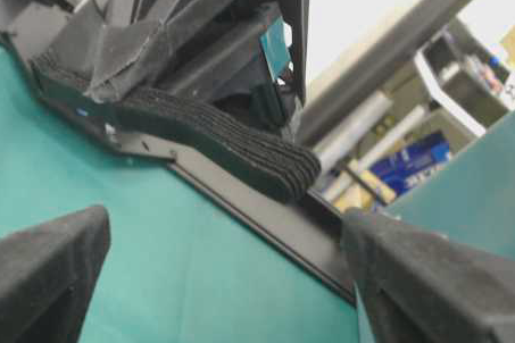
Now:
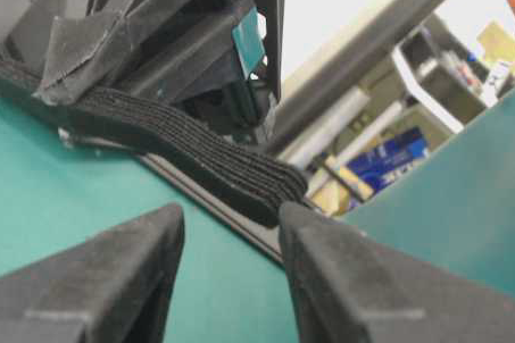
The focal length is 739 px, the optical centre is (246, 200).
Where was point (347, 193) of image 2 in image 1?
[370, 196]
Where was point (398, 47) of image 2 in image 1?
[420, 51]
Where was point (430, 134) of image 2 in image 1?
[452, 138]
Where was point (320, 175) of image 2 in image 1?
[343, 178]
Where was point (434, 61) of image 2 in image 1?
[457, 66]
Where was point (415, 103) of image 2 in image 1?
[438, 107]
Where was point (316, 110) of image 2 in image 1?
[339, 115]
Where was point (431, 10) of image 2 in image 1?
[452, 16]
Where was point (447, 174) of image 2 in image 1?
[466, 179]
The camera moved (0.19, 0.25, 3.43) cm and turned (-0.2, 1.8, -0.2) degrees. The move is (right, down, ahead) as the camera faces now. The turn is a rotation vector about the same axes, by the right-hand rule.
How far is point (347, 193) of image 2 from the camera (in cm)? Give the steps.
In image 1: (370, 196)
Lens distortion: small
Corrected for the turn = (370, 196) rotated by (0.2, -1.8, 0.2) degrees = (346, 194)
Disparity in x = 346 − 347 = -1 px, too small to triangulate
Depth ≈ 266.2 cm
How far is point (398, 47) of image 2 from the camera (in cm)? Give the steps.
In image 1: (420, 51)
Lens distortion: small
Corrected for the turn = (420, 51) rotated by (0.2, -1.8, 0.2) degrees = (396, 50)
Disparity in y = 50 − 47 = 3 px, too small to triangulate
Depth ≈ 258.4 cm
